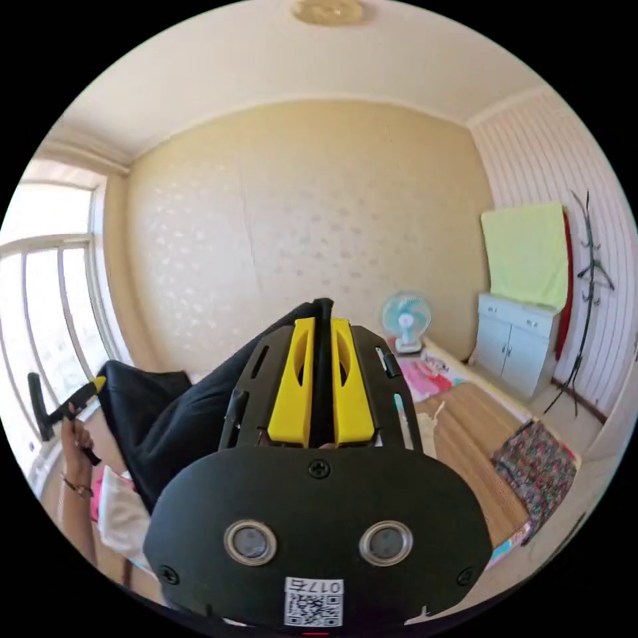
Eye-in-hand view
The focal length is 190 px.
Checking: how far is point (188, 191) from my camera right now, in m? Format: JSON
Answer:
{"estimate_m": 1.08}
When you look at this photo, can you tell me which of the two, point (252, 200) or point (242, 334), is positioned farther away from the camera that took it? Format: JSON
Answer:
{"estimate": "point (242, 334)"}
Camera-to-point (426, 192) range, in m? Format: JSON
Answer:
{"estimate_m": 1.19}
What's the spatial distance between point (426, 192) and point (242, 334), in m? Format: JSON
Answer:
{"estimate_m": 1.98}
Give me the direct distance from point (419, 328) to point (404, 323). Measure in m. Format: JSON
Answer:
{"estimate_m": 0.14}
